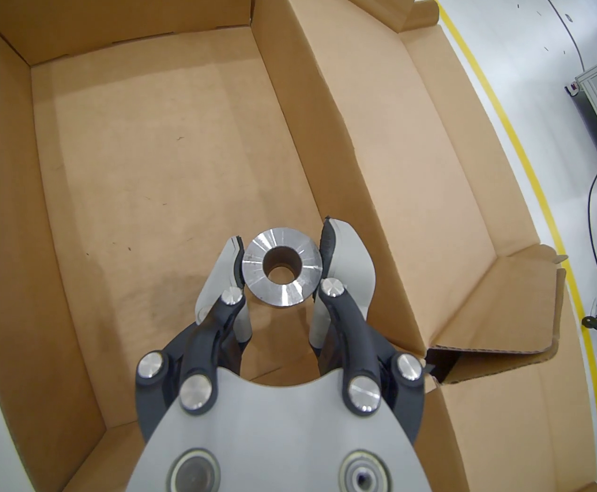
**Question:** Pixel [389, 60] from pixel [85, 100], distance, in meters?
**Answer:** 0.280

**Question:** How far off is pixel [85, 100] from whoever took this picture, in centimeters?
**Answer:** 16.2

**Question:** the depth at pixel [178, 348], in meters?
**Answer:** 0.077

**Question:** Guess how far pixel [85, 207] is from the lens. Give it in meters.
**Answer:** 0.156

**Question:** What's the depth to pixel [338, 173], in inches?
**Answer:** 6.1

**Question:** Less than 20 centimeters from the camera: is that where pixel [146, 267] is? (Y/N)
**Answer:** Y

